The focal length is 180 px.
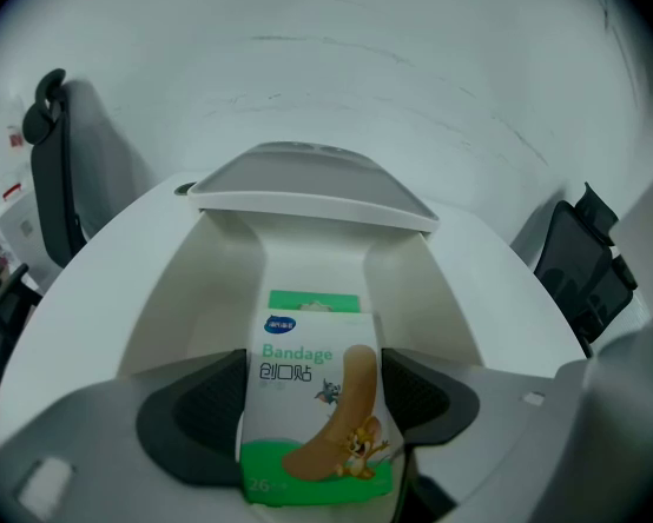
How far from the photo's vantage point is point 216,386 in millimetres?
52

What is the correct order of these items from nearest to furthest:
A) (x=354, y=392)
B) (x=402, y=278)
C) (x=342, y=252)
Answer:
(x=354, y=392), (x=402, y=278), (x=342, y=252)

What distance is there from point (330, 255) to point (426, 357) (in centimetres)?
13.2

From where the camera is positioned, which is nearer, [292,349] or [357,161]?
[292,349]

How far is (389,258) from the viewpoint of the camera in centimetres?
16.0

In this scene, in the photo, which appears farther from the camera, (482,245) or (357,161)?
(482,245)

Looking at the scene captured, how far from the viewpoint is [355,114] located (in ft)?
1.092

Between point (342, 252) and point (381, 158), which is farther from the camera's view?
point (381, 158)

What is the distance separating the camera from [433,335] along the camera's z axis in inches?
3.93

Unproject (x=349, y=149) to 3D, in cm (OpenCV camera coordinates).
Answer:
(5.6, -27.0, 38.5)

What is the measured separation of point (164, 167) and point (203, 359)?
56.5 centimetres

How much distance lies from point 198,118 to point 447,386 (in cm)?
56.0

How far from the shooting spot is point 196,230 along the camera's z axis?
0.333 feet

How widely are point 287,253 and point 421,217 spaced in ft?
0.417

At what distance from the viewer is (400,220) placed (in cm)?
12.9

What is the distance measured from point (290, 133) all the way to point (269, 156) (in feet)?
0.734

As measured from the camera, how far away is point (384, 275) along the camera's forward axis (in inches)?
6.30

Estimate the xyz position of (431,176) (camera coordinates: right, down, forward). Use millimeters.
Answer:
(294, -238, 431)

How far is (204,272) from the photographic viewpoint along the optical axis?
0.113 m

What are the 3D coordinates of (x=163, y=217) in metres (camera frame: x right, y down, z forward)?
(-0.263, -0.074, 0.221)

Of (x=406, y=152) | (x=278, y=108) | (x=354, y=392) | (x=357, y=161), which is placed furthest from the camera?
(x=406, y=152)

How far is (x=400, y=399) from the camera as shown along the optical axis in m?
0.065

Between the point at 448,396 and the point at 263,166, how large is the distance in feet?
0.681
